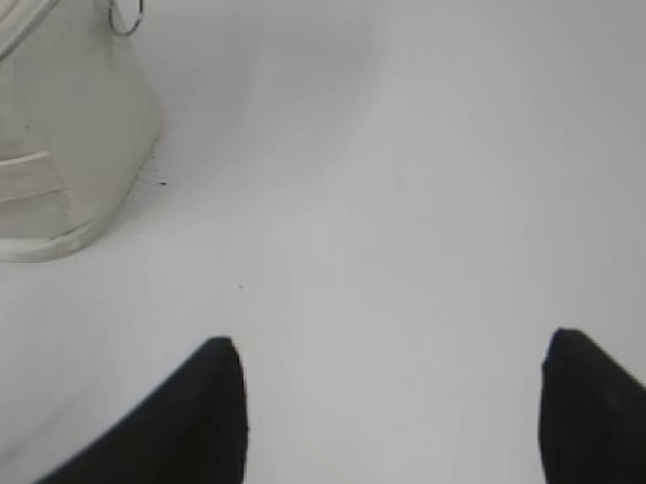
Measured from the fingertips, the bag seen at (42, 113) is 29.0 centimeters away.
